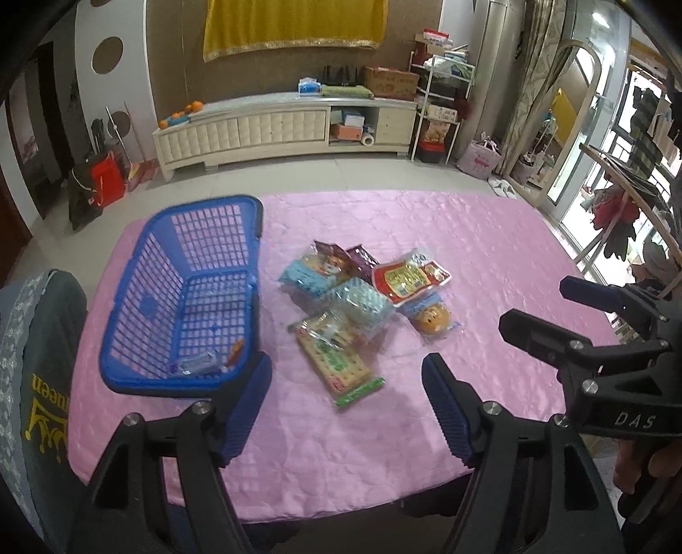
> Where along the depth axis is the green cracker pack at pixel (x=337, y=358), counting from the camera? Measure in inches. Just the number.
12.5
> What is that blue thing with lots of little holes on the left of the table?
a basket
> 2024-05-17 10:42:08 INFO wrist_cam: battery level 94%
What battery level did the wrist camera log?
94%
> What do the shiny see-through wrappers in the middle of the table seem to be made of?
clear plastic
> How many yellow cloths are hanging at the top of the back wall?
one
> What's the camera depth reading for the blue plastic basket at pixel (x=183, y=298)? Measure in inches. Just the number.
14.4
